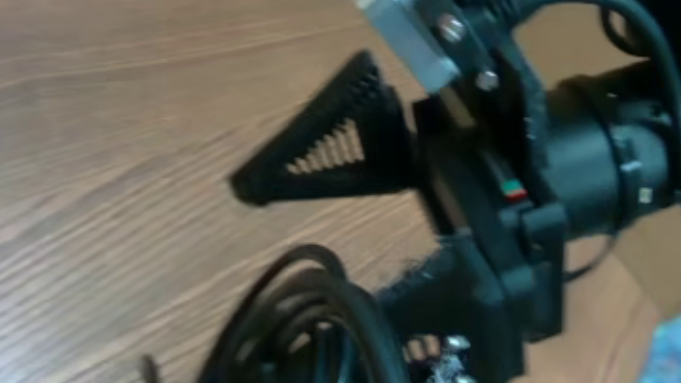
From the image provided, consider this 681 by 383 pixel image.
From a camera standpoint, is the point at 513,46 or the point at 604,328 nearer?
the point at 513,46

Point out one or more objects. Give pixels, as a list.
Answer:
- cables (285, 370)

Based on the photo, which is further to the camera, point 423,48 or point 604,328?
point 604,328

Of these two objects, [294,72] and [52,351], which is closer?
[52,351]

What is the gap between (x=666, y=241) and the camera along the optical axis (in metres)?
0.890

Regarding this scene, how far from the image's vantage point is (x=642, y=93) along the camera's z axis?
20.6 centimetres

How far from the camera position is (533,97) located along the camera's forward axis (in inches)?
6.88

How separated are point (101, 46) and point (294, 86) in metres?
0.210

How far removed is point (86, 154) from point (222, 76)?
0.610 ft

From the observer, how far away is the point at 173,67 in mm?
640

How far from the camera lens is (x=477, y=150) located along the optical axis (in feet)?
0.631

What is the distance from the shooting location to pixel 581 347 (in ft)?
2.517

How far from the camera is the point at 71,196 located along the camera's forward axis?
506mm

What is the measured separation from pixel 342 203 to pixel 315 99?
416mm

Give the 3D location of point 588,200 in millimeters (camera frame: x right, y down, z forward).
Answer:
(84, 3, 201)

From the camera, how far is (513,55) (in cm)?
16.8

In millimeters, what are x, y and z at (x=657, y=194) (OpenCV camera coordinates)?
(111, 1, 205)

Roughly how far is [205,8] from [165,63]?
0.115 m
